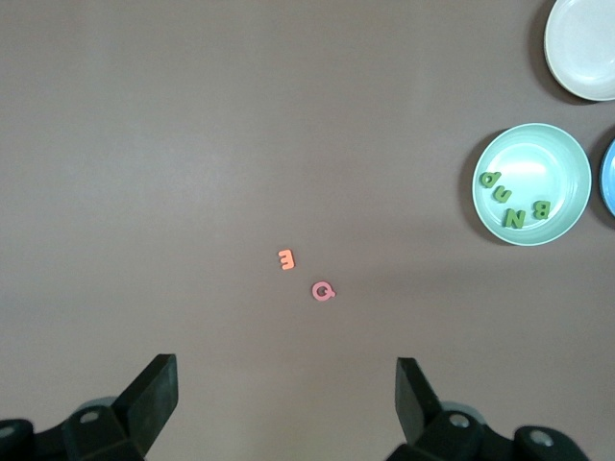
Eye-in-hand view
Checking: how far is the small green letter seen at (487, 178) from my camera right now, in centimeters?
About 61.4 cm.
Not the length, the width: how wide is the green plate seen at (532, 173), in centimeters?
The green plate seen at (532, 173): about 19.0 cm.
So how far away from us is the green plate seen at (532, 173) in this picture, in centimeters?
62.2 cm from the camera.
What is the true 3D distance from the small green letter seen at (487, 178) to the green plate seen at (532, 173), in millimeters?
It's about 81 mm.
